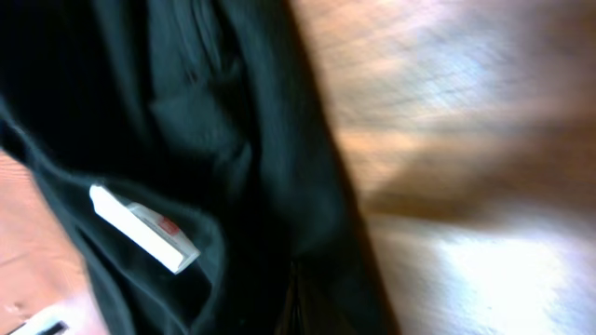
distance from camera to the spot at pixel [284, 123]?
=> 0.107 m
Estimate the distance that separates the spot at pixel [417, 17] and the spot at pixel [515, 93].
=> 0.030 m
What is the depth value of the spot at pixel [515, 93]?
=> 0.070 m
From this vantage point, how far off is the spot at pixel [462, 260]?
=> 0.092 m
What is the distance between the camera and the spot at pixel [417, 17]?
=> 0.076 m
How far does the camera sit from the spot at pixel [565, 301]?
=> 0.079 m
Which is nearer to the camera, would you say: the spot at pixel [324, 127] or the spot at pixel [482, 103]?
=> the spot at pixel [482, 103]
